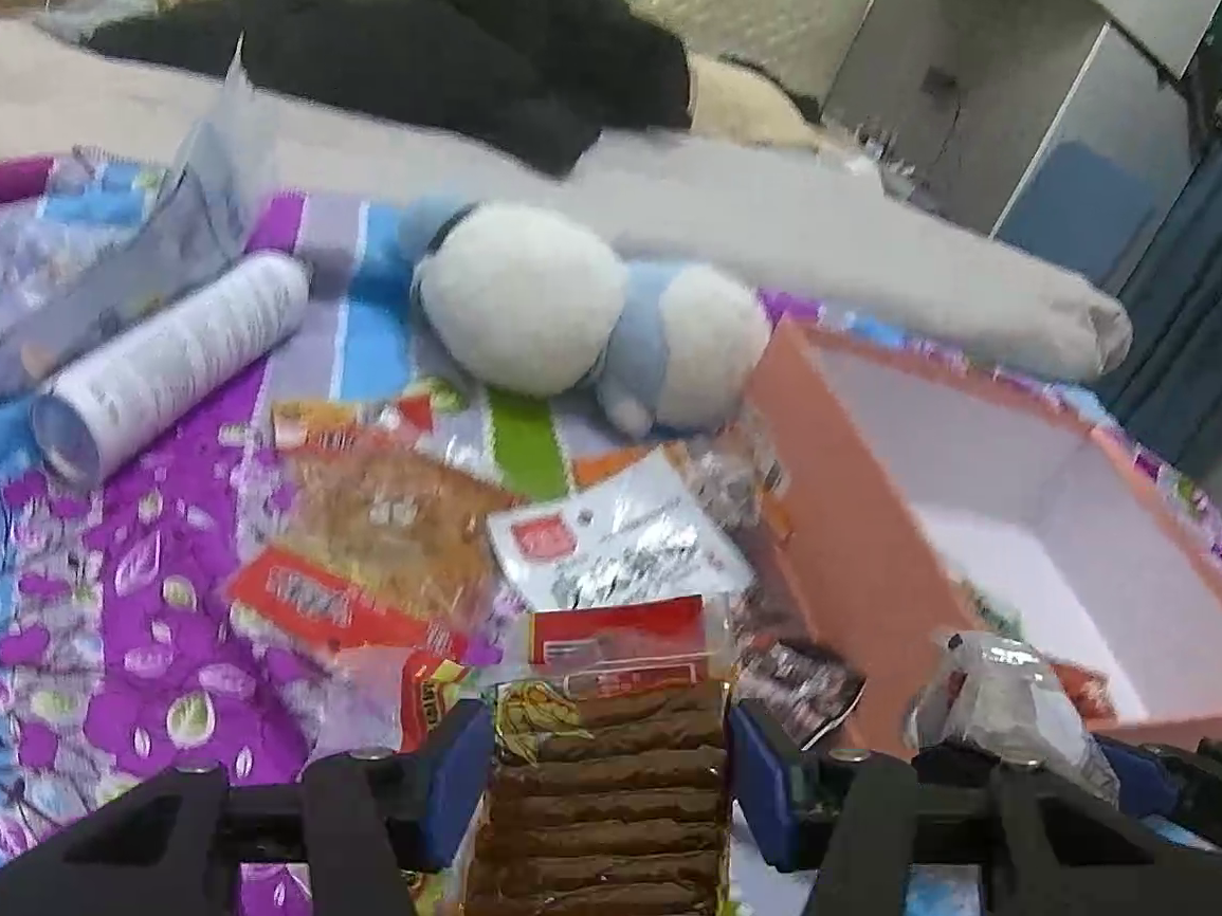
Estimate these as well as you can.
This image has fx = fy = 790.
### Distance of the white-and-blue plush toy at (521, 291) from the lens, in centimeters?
46.5

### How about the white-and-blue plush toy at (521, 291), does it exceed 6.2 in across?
Nope.

